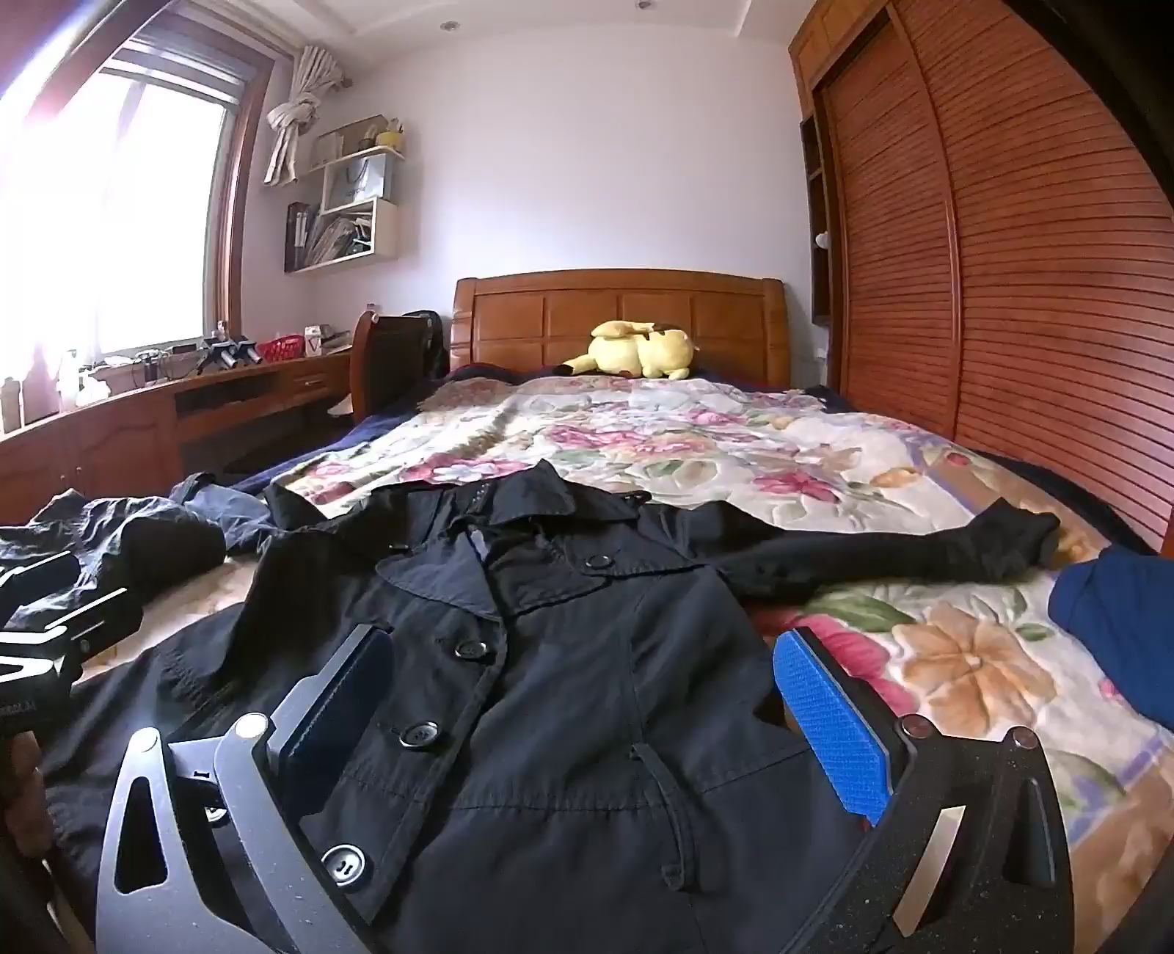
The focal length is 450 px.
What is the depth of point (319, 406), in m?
1.60
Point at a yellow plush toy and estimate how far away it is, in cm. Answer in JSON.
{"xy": [633, 349], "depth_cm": 159.1}
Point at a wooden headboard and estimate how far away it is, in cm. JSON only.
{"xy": [519, 323], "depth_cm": 184.4}
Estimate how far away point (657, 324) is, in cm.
161.7
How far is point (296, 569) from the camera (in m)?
0.34
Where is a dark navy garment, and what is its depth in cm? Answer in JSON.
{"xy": [609, 787], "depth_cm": 17.8}
